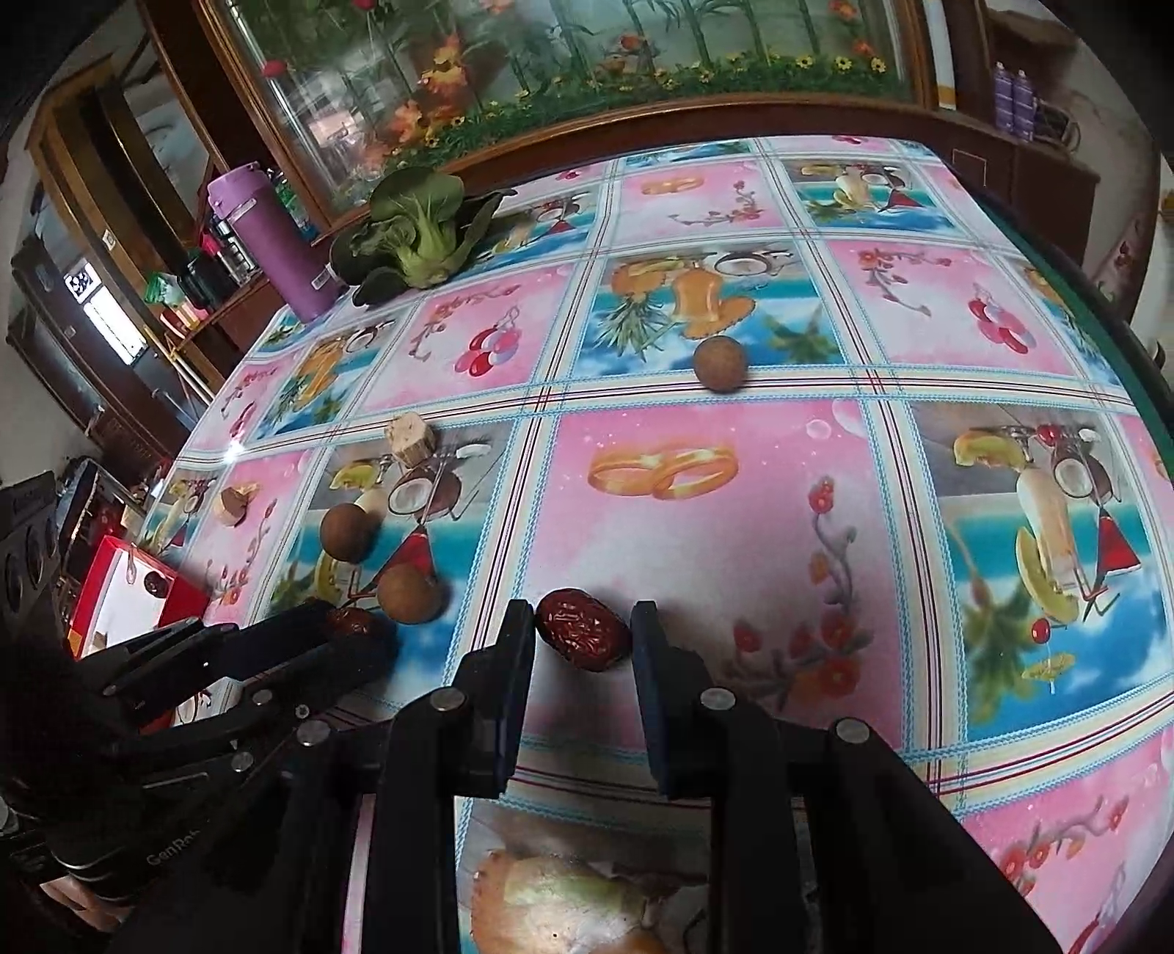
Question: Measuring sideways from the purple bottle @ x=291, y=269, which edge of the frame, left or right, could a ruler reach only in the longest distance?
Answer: right

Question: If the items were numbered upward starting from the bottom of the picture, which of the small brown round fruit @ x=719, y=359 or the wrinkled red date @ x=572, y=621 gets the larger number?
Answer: the small brown round fruit

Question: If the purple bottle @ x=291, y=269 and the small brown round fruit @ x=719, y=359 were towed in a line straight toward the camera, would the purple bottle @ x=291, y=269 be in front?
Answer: no

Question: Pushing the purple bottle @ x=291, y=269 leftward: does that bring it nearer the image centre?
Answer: no

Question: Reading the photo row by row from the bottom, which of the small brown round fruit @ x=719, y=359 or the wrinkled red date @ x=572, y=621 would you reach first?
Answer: the wrinkled red date

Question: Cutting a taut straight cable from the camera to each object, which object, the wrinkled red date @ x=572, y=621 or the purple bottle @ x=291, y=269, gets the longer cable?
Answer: the purple bottle

